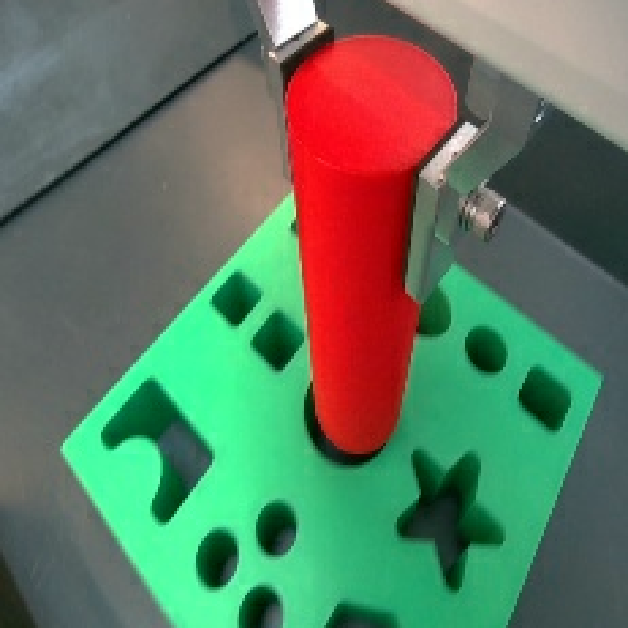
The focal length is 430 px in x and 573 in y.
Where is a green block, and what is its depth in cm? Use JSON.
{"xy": [216, 515], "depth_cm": 22.5}
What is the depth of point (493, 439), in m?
0.243
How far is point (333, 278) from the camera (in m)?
0.140
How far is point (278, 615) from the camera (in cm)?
24.6
